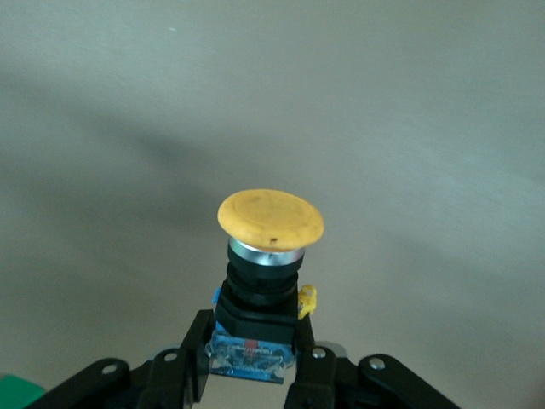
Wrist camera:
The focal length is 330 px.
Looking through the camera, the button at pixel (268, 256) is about 4.7 inches away.
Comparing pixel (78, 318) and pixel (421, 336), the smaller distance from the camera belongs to pixel (421, 336).
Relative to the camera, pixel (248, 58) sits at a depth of 12.0 inches.
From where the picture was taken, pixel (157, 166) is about 13.1 inches away.
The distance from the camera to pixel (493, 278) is 12.1 inches.
